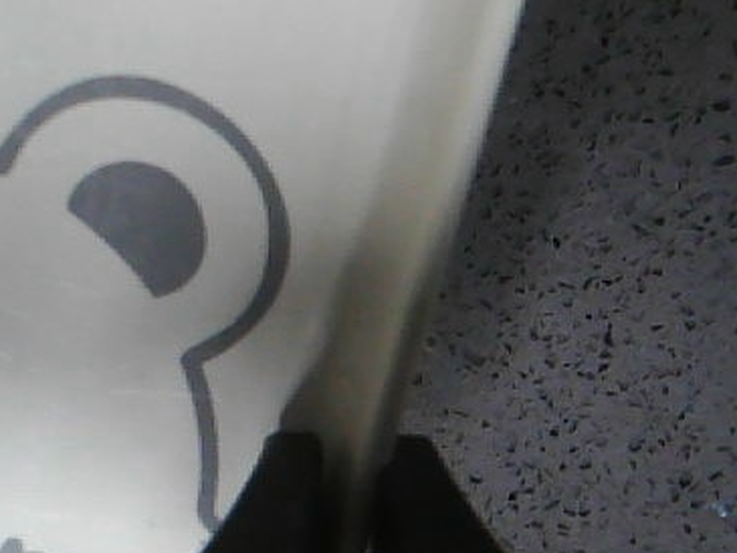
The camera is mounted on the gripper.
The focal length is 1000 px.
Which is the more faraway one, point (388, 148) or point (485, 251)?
point (485, 251)

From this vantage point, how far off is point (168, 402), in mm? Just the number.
130

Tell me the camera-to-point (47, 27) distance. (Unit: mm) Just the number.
119

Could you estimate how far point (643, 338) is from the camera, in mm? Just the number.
213

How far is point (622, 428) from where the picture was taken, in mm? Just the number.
215

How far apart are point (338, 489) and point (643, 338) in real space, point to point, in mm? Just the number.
110

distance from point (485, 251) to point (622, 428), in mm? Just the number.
48

